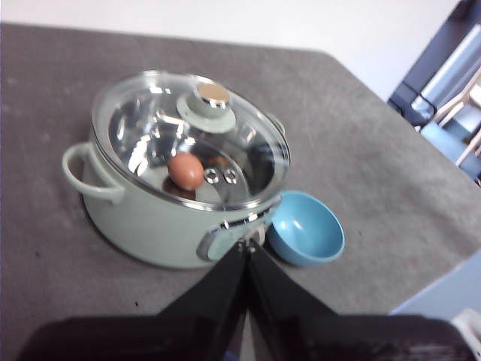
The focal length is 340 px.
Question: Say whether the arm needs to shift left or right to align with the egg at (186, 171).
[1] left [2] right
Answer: 1

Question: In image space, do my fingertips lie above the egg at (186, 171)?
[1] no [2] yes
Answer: 1

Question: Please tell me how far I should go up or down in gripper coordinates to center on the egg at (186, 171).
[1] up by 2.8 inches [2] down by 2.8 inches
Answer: 2

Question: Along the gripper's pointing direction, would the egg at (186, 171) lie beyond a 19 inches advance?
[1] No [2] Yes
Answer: 1

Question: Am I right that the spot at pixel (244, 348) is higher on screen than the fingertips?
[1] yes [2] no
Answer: 2

